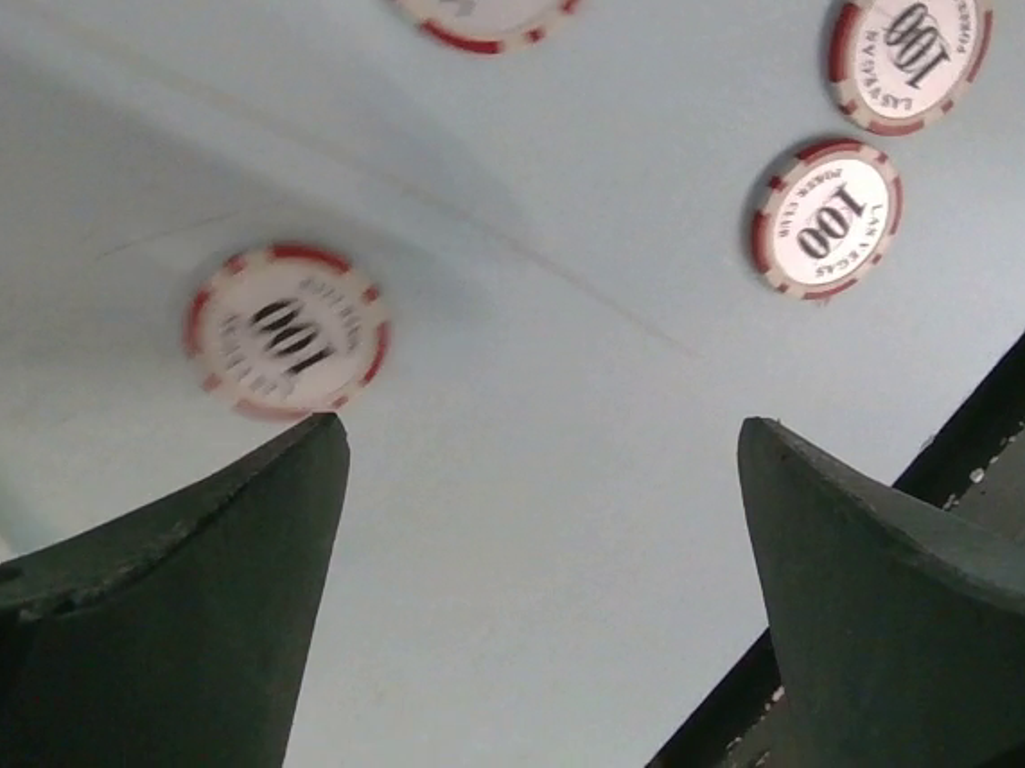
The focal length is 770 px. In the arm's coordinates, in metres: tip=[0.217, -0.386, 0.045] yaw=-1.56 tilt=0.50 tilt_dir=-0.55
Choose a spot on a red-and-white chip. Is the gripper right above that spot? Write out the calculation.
Red-and-white chip: at (909, 45)
Going straight down, the gripper lands at: (495, 352)
Offset right in the image ≈ 0.094 m
Offset up in the image ≈ 0.065 m
Image right, in the arm's axes = (cos(yaw), sin(yaw)) = (cos(-1.56), sin(-1.56)) = (0.011, -1.000)
Image up, in the arm's axes = (-sin(yaw), cos(yaw)) = (1.000, 0.011)
Move = offset right × image right + offset up × image up = 0.094 × (0.011, -1.000) + 0.065 × (1.000, 0.011) = (0.066, -0.093) m
New position = tip + move = (0.217, -0.386) + (0.066, -0.093) = (0.283, -0.479) m
Length of the move = √(0.066² + (-0.093)²) = 0.114 m
Lined up (within 0.02 m)? 0.114 ≥ 0.02, so no
